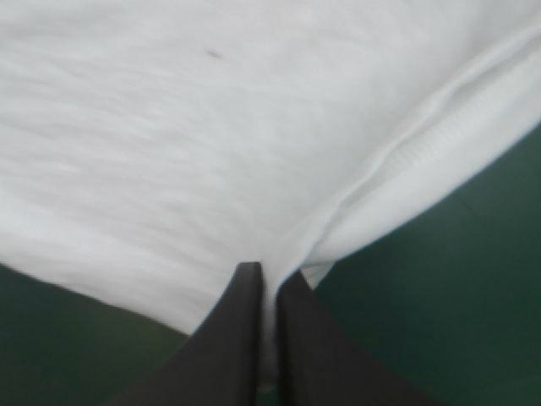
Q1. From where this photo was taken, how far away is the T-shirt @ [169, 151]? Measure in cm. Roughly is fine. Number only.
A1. 19

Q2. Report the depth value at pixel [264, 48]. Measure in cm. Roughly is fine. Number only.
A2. 19

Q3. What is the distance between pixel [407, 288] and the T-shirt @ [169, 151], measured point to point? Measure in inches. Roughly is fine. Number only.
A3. 5

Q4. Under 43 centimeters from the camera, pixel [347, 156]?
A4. yes

